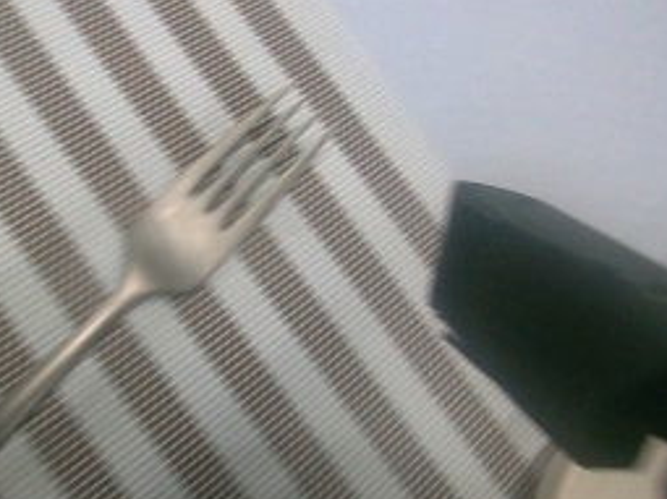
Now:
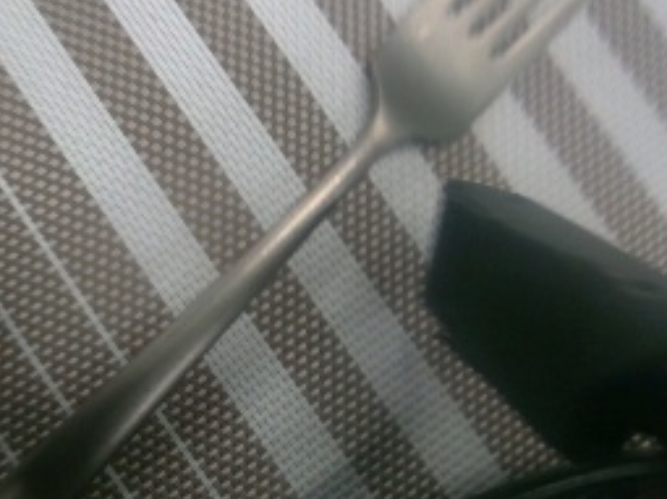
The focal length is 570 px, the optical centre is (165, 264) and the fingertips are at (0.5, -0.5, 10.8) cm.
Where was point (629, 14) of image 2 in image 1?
[320, 199]
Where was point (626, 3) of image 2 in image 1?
[318, 191]
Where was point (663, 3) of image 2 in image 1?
[342, 191]
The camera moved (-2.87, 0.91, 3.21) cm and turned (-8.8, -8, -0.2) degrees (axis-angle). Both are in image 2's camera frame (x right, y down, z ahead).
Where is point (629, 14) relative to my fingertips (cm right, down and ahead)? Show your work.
Match in image 1: (320, 199)
Lens distortion: small
Corrected for the turn = (320, 199) rotated by (8.8, 8, 0.2) degrees = (416, 103)
Parallax in x = 416 - 629 = -213 px
Pixels from centre = 416 - 165 = 251 px
Depth = (focal length * move right - pixels from centre * move ahead) / parallax = (570 * (-2.87) - 251 * 3.21) / (-213) = (-1635.9 - 805.71) / (-213) = -2441.61 / (-213) = 11.5 cm
Right of the camera = (x - centre x) * depth / focal length = (629 - 165) * 11.5 / 570 = 9.4 cm
Down from the camera = (y - centre y) * depth / focal length = (14 - 264) * 11.5 / 570 = -5.0 cm
Offset = (right, down, depth) - fingertips = (9.4, -5.0, 11.5) - (0.5, -0.5, 10.8) = (8.9, -4.5, 0.7) cm
Between the fingers? no
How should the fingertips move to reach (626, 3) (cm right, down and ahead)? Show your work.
Match in image 1: (318, 191)
Lens distortion: small
Corrected for the turn = (318, 191) rotated by (8.8, 8, 0.2) degrees = (415, 94)
Parallax in x = 415 - 626 = -211 px
Pixels from centre = 415 - 165 = 250 px
Depth = (focal length * move right - pixels from centre * move ahead) / parallax = (570 * (-2.87) - 250 * 3.21) / (-211) = (-1635.9 - 802.5) / (-211) = -2438.4 / (-211) = 11.6 cm
Right of the camera = (x - centre x) * depth / focal length = (626 - 165) * 11.6 / 570 = 9.4 cm
Down from the camera = (y - centre y) * depth / focal length = (3 - 264) * 11.6 / 570 = -5.3 cm
Offset = (right, down, depth) - fingertips = (9.4, -5.3, 11.6) - (0.5, -0.5, 10.8) = (8.9, -4.8, 0.8) cm
Between the fingers? no
